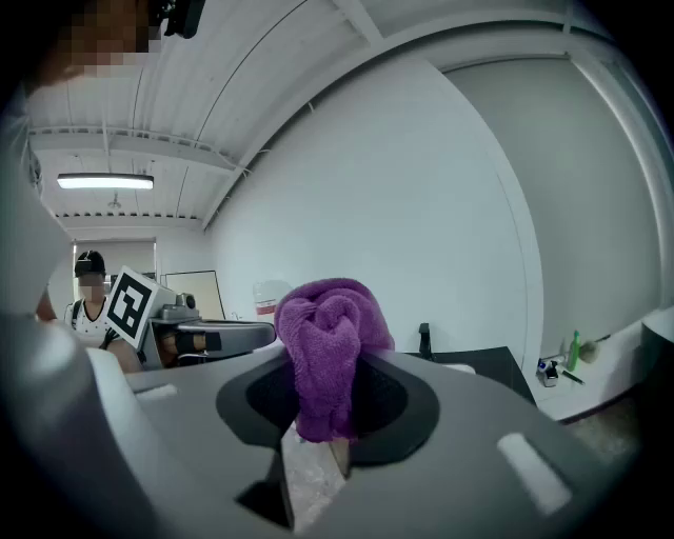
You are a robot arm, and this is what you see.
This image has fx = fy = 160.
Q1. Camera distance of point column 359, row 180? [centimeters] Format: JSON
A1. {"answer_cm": 92.7}

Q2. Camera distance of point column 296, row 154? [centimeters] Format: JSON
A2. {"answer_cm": 124.8}

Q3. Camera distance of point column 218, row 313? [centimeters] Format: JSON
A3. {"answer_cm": 269.2}

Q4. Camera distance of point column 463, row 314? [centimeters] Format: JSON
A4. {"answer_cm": 64.8}

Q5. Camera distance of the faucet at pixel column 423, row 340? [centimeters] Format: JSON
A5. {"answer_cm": 66.9}

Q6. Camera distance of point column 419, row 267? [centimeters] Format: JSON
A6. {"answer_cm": 77.2}

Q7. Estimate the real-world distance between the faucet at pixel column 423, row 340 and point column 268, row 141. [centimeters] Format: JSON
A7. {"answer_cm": 236.9}

